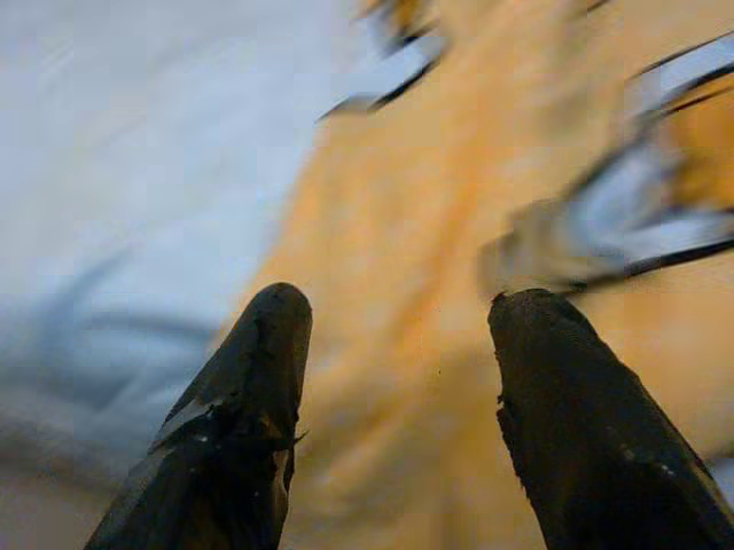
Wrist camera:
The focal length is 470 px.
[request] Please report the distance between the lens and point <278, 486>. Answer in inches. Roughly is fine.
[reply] Its depth is about 3 inches.
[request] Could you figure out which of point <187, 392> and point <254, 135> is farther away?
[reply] The more distant is point <254, 135>.
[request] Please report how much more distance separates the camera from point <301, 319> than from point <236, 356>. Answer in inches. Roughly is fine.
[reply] 1 inch behind.
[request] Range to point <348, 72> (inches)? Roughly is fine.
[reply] Its depth is about 13 inches.
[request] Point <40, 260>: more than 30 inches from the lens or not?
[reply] no
